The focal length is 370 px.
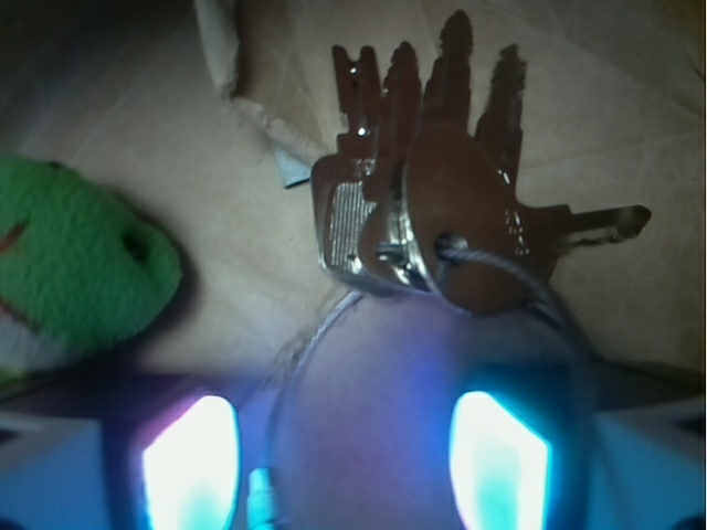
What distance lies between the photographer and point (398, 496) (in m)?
0.062

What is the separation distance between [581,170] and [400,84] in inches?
1.55

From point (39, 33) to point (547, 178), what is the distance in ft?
0.376

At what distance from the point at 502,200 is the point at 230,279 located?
0.174ft

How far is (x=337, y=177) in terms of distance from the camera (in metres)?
0.064

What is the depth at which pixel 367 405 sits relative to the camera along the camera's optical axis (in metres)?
0.065

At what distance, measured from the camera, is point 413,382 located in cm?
6.6

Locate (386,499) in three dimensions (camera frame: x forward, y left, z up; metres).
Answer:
(0.062, -0.009, -0.040)

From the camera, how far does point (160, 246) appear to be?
6.5cm

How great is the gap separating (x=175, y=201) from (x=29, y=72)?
1.87 inches

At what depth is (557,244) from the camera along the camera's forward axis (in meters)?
0.066

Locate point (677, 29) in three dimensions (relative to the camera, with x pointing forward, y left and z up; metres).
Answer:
(0.065, -0.073, 0.052)

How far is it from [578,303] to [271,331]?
0.188 ft

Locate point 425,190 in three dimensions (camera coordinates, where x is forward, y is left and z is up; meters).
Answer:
(0.062, -0.015, 0.014)

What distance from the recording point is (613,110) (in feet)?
0.231

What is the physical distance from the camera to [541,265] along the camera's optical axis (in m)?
0.065

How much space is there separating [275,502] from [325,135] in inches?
2.73

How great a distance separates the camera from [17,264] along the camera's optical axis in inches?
1.86
